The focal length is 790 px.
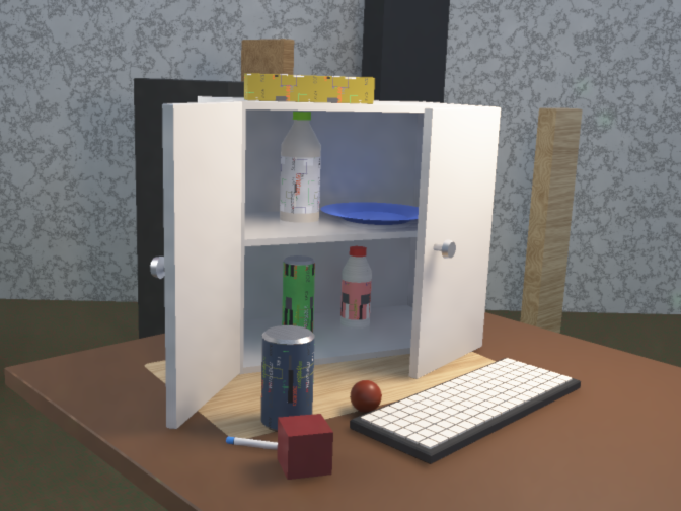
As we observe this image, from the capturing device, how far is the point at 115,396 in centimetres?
107.7

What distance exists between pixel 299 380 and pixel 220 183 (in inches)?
11.07

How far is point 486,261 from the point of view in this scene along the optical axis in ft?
4.26

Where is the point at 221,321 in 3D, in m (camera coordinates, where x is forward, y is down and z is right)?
(1.087, 0.092, -0.164)

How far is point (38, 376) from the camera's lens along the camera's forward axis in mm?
1138

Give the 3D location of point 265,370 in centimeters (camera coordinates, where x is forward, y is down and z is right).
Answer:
(98.0, 14.3, -9.4)

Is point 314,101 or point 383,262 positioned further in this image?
point 383,262

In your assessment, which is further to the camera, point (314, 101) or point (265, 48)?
point (265, 48)

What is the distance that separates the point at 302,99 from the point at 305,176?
0.481ft

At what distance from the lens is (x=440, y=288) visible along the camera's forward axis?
118.8 cm

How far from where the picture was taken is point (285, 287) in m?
1.30

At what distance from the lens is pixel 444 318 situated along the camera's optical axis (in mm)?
1214

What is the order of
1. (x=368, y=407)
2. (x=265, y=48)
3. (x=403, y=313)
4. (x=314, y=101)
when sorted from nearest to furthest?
(x=368, y=407) < (x=314, y=101) < (x=403, y=313) < (x=265, y=48)

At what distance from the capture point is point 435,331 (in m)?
1.20

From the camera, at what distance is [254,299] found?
1.41 metres

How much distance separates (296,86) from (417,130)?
0.37 metres

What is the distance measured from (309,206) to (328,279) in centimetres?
21.6

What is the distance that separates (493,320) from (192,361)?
0.69 m

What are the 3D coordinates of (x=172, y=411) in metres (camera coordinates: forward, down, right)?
(0.975, 0.193, -0.208)

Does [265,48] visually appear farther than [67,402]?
Yes

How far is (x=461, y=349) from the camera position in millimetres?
1277

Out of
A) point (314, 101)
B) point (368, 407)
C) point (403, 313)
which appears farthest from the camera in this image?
point (403, 313)

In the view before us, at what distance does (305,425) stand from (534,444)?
29.8 cm
